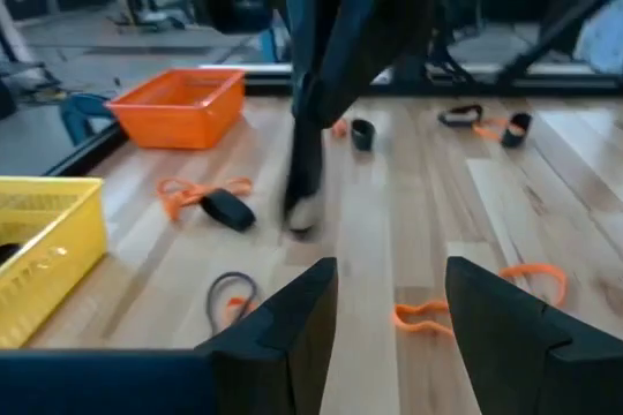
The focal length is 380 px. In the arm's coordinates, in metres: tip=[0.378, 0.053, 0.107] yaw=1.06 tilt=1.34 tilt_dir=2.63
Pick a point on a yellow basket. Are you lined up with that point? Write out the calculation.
Yellow basket: pixel (45, 209)
Spot straight below the gripper: below the picture
Gap right in the picture: about -0.255 m
Gap up in the picture: about 0.158 m
Picture right, in the arm's axes = (cos(yaw), sin(yaw)) = (cos(1.06), sin(1.06)) = (0.489, 0.872)
Picture up, in the arm's axes = (-sin(yaw), cos(yaw)) = (-0.872, 0.489)
Move = gap right * picture right + gap up * picture up = -0.255 * (0.489, 0.872) + 0.158 * (-0.872, 0.489) = (-0.262, -0.145) m
Goal = tip + move = (0.378, 0.053) + (-0.262, -0.145) = (0.116, -0.092) m
Length of the move = sqrt((-0.262)^2 + (-0.145)^2) = 0.299 m
Lined up (within 0.02 m)? 0.299 >= 0.02, so no
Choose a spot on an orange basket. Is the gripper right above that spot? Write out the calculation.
Orange basket: pixel (179, 111)
Spot straight below the gripper: below the picture
Gap right in the picture: about -0.211 m
Gap up in the picture: about 0.319 m
Picture right, in the arm's axes = (cos(yaw), sin(yaw)) = (cos(1.06), sin(1.06)) = (0.489, 0.872)
Picture up, in the arm's axes = (-sin(yaw), cos(yaw)) = (-0.872, 0.489)
Move = gap right * picture right + gap up * picture up = -0.211 * (0.489, 0.872) + 0.319 * (-0.872, 0.489) = (-0.381, -0.028) m
Goal = tip + move = (0.378, 0.053) + (-0.381, -0.028) = (-0.003, 0.025) m
Length of the move = sqrt((-0.381)^2 + (-0.028)^2) = 0.382 m
Lined up (within 0.02 m)? 0.382 >= 0.02, so no
